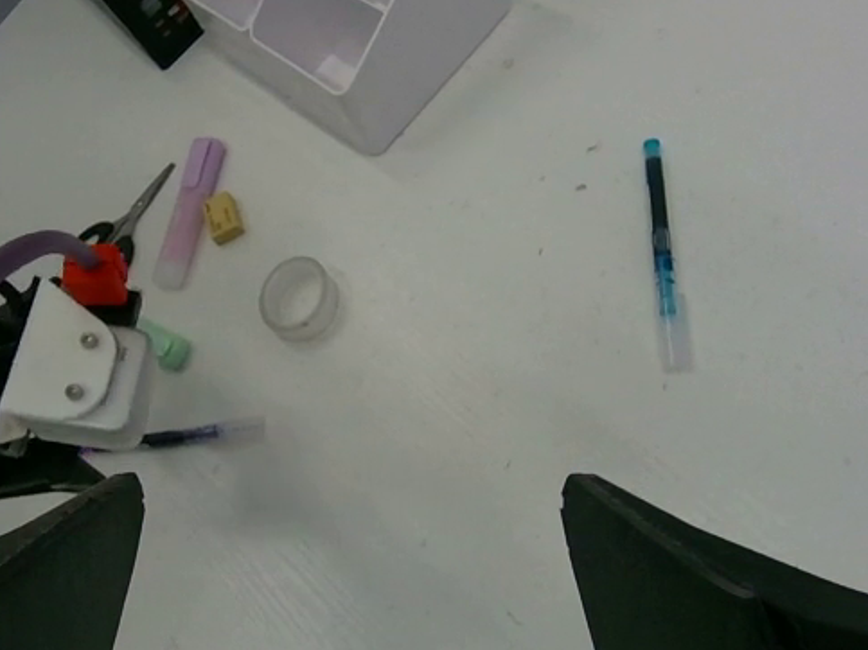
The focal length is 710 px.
**Viewing this photo on a small screen that starts at the top and scrolls down, which of the blue pen near (x=671, y=306) or the small yellow block near (x=220, y=207) comes into view first?**
the small yellow block

**Answer true or false: the small yellow block near (x=220, y=207) is to the right of the blue pen near (x=671, y=306).**
false

**If the wrist camera rolled 180 degrees about its lens axis, on which side of the blue pen near (x=671, y=306) would the small yellow block near (x=220, y=207) appear, right or left?**
right

**Turn the image upside down: which of the blue pen near (x=671, y=306) or the small yellow block near (x=220, y=207) would now appear lower?**
the small yellow block

